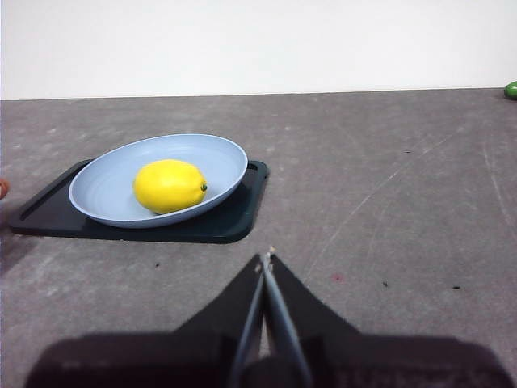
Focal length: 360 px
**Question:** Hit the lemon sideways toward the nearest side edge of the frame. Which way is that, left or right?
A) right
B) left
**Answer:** B

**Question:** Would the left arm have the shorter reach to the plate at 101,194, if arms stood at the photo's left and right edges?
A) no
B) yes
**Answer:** B

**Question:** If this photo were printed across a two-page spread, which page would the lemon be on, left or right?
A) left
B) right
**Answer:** A

